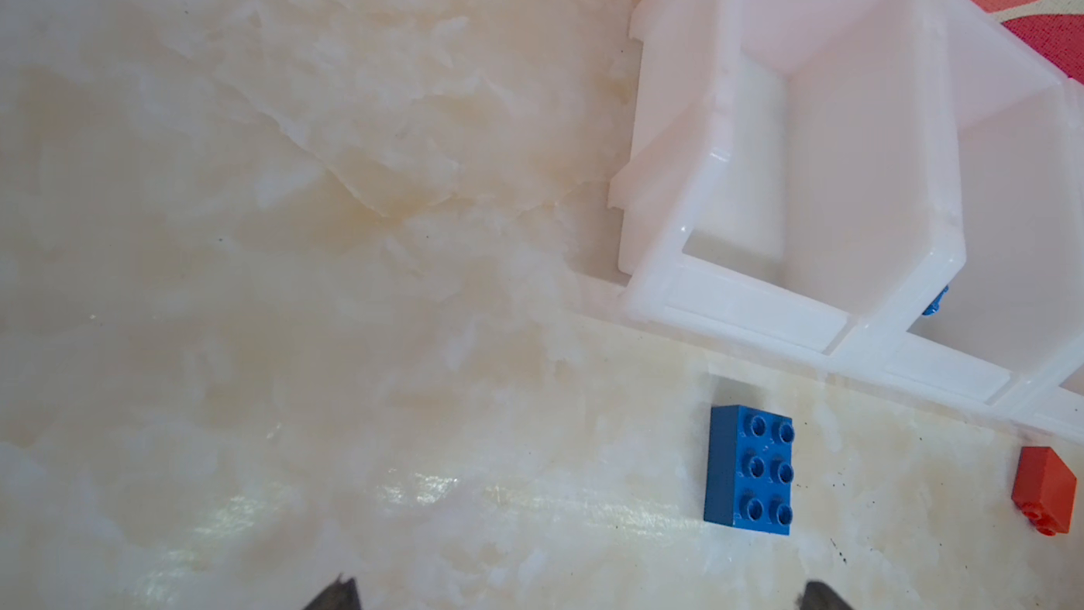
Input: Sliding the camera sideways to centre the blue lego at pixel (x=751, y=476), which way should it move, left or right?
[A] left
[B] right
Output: B
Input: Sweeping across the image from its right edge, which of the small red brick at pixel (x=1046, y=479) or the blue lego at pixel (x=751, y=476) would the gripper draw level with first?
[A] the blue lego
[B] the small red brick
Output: B
